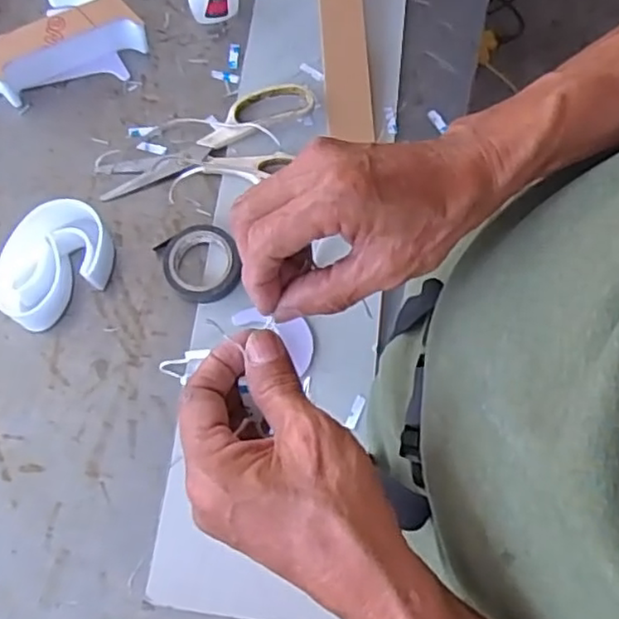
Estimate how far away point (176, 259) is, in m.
0.49
